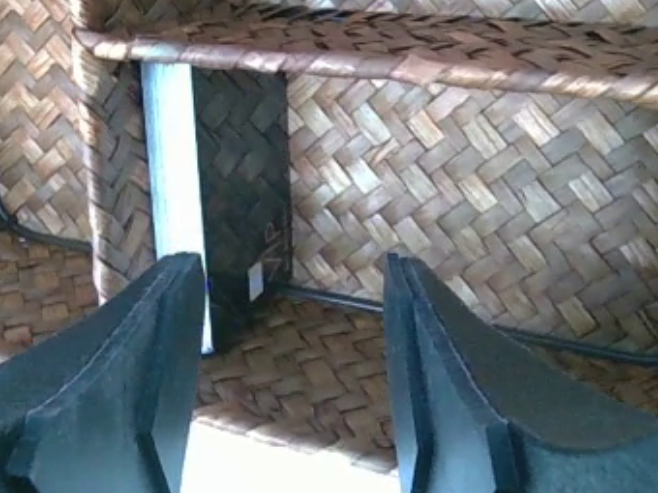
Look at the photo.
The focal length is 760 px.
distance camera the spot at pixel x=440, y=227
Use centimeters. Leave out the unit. 23.7
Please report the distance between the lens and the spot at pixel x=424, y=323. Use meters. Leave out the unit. 0.110
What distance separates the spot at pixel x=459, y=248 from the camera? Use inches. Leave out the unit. 9.3
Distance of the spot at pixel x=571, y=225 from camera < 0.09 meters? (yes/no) No.
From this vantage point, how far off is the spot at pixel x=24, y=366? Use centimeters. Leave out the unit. 9.0
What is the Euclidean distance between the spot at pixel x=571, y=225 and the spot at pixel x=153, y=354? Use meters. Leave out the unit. 0.147
